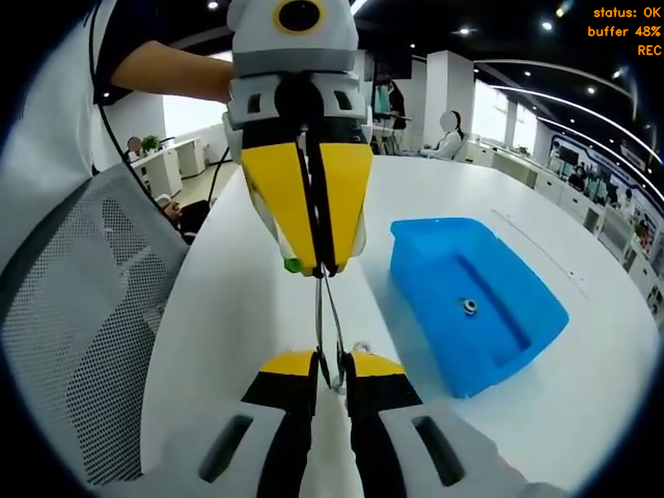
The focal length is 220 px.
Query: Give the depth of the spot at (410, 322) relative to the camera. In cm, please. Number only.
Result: 17.5
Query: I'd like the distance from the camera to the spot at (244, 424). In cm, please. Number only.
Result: 4.7
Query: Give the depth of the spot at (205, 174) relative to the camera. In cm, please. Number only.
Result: 331.8
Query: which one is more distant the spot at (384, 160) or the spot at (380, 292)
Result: spot at (384, 160)
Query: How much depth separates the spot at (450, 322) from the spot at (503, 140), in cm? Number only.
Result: 357.5
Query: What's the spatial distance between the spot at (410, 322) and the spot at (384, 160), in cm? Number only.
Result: 62.0
